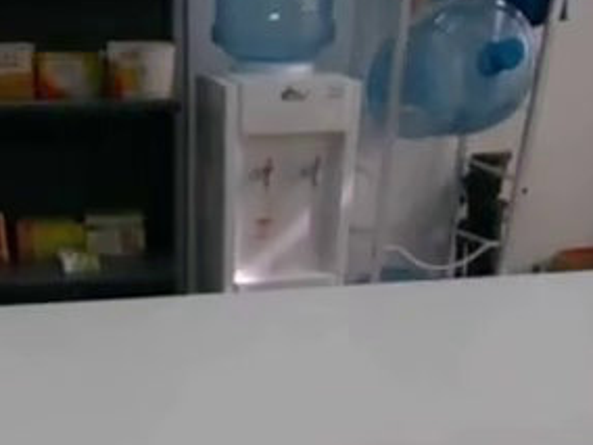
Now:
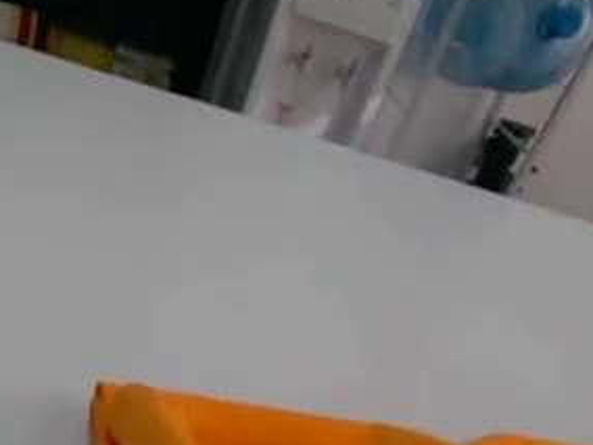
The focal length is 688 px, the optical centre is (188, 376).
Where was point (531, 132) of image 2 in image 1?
[507, 157]
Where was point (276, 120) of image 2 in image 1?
[258, 238]
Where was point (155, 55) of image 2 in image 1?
[125, 212]
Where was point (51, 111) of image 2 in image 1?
[57, 381]
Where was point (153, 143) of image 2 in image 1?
[175, 375]
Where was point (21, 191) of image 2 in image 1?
out of view
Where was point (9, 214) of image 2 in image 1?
out of view
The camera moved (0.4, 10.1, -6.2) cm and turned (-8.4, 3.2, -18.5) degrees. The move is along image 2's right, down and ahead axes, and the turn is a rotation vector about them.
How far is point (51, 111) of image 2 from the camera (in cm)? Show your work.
In image 1: (57, 381)
Lens distortion: small
Without the rotation = (57, 381) rotated by (8.4, -3.2, 18.5) degrees = (37, 231)
Disparity in y = 231 - 111 = 120 px
Pixels from centre = 231 - 376 = -145 px
Depth = (focal length × move down - pixels from centre × move ahead) / disparity = (688 × 10.1 - (-145) × (-6.2)) / 120 = (6948.8 - 899) / 120 = 6049.8 / 120 = 50.4 cm
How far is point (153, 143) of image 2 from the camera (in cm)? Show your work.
In image 1: (175, 375)
Lens distortion: small
Without the rotation = (175, 375) rotated by (8.4, -3.2, 18.5) degrees = (154, 265)
Disparity in y = 265 - 143 = 122 px
Pixels from centre = 265 - 376 = -111 px
Depth = (focal length × move down - pixels from centre × move ahead) / disparity = (688 × 10.1 - (-111) × (-6.2)) / 122 = (6948.8 - 688.2) / 122 = 6260.6 / 122 = 51.3 cm
